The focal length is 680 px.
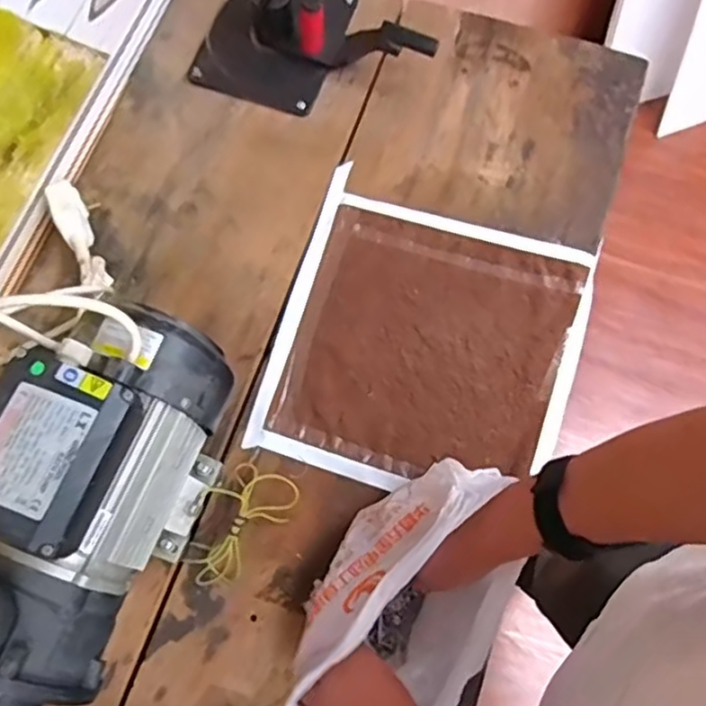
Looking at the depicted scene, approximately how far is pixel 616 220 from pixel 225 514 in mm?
1309

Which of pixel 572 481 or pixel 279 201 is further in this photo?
pixel 279 201

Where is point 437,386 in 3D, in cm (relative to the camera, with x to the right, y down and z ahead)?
(9.0, 3.7, 71.6)

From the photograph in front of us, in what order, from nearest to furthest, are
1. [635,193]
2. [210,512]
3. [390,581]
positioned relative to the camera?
[390,581]
[210,512]
[635,193]

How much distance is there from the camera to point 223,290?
2.494 feet

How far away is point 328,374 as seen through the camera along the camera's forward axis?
2.325 feet

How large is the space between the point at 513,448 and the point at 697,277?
1.154 meters

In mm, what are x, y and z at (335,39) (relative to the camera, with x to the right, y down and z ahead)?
(-20, -377, 848)

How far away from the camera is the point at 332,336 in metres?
0.729

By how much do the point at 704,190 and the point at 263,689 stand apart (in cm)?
157.4

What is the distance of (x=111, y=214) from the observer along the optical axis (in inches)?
30.84

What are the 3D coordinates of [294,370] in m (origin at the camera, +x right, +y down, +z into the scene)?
(-0.061, 0.020, 0.712)

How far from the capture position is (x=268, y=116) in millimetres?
841

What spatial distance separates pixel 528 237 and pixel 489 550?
0.390 m

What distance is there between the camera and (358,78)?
33.94 inches

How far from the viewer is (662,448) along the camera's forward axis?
1.296 ft

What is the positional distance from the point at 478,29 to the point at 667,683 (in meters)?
0.778

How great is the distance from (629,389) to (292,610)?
112.2 cm

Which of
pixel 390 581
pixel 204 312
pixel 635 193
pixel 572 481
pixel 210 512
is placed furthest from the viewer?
pixel 635 193

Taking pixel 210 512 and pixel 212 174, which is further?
pixel 212 174

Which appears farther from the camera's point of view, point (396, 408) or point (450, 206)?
point (450, 206)

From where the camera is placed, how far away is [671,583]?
54.1cm

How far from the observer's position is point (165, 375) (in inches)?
20.74
